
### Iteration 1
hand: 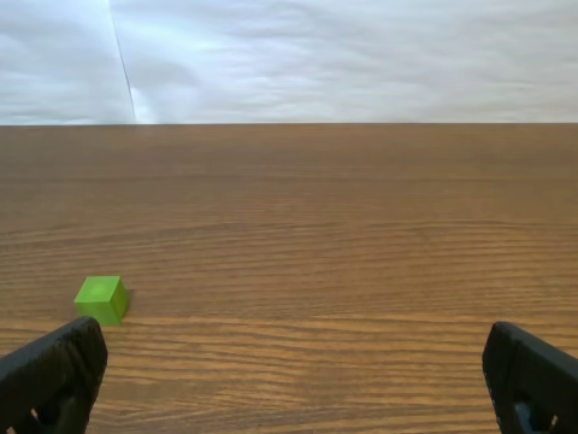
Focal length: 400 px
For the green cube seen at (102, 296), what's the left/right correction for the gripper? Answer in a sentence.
The TCP must translate sideways to align with the green cube seen at (102, 296), by 0.143 metres left.
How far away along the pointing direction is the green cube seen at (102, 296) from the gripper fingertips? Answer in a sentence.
Along the gripper's pointing direction, the green cube seen at (102, 296) lies ahead of the fingertips by 0.153 metres.

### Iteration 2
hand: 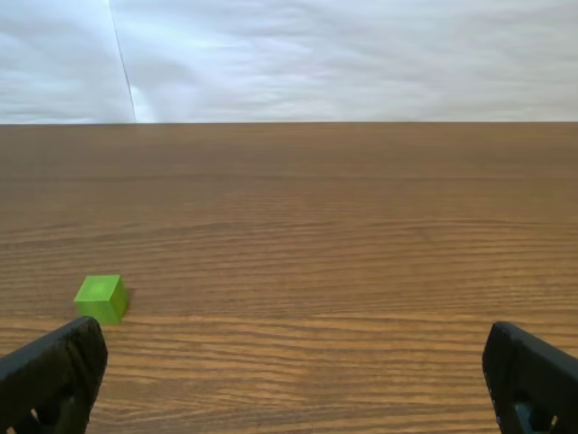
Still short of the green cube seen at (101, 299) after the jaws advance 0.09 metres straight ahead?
Yes
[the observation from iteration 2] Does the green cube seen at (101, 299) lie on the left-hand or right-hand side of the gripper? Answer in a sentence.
Relative to my fingers, the green cube seen at (101, 299) is on my left.
